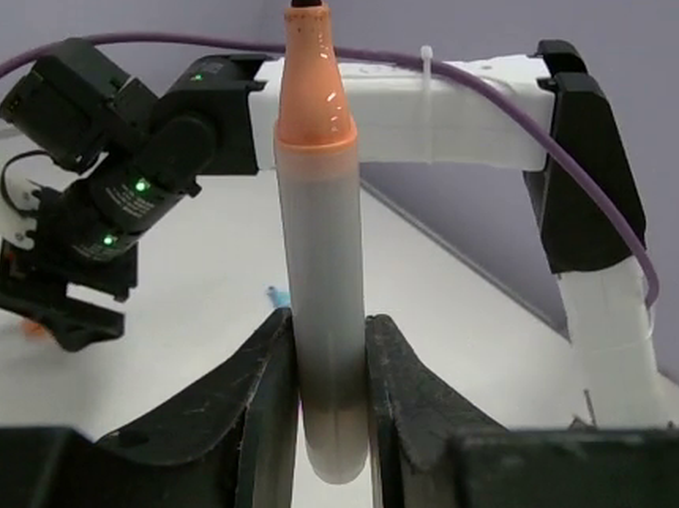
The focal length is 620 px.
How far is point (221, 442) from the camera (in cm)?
7.1
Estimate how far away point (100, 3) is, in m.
0.764
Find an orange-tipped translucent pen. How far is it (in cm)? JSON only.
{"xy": [316, 130], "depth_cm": 9.8}
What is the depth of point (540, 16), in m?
0.762
